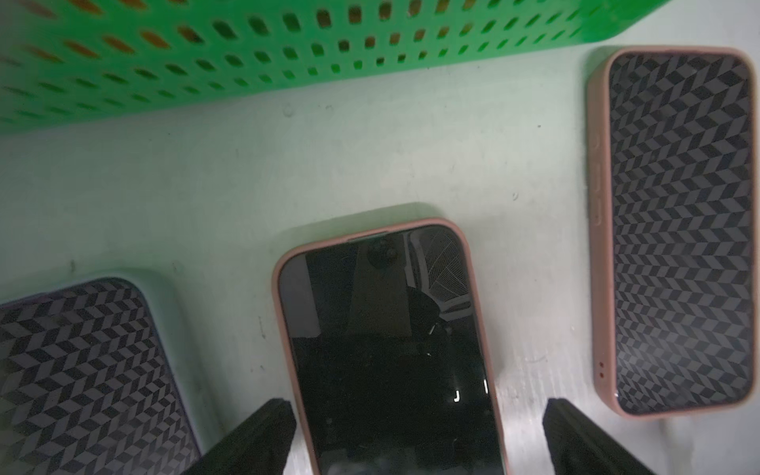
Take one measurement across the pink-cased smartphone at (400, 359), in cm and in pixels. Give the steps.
True size ≈ 7.4 cm
Opposite edges: (291, 380), (483, 344)
Apparent size = sqrt((483 - 291)^2 + (380 - 344)^2) = 195 px
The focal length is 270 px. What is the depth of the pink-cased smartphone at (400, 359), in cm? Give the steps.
Distance = focal length * true size / apparent size = 270 * 7.4 / 195 = 10.2 cm
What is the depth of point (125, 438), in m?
0.090
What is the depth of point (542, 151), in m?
0.118
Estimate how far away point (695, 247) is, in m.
0.112
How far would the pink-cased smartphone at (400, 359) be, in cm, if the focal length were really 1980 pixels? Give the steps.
Distance = focal length * true size / apparent size = 1980 * 7.4 / 195 = 75.1 cm
